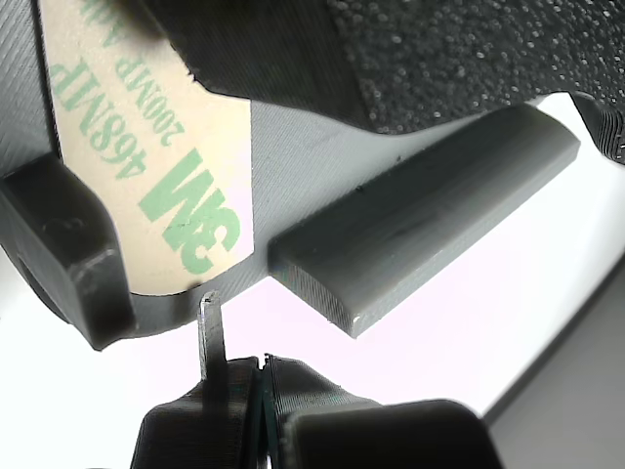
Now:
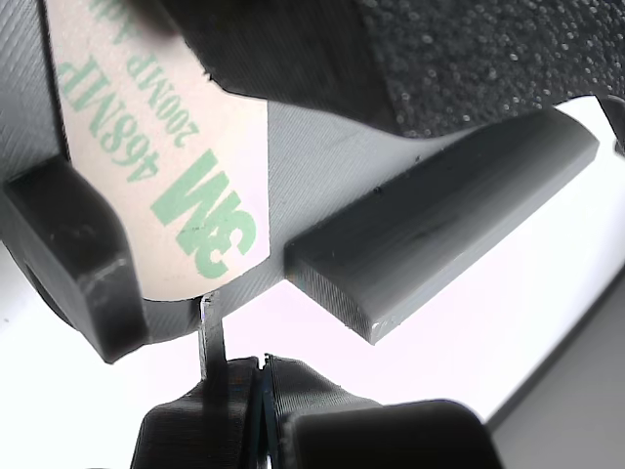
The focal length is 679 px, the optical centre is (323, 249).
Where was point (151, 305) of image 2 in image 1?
[139, 298]
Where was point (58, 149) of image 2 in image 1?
[50, 146]
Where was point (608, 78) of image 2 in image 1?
[576, 75]
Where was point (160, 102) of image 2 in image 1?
[147, 102]
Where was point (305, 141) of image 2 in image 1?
[287, 140]
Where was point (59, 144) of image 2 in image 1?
[50, 142]
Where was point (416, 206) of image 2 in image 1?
[397, 204]
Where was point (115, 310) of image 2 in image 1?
[104, 298]
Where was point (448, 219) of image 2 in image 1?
[428, 217]
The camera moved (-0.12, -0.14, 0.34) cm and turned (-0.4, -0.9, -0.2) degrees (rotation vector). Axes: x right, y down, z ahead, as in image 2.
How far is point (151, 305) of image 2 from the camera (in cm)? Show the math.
Same point in image 1: (139, 298)
Lens distortion: too large to triangulate
Estimated depth ≈ 10.0 cm
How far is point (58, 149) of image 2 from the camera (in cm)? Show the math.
Same point in image 1: (50, 146)
Lens distortion: too large to triangulate
Estimated depth ≈ 7.3 cm
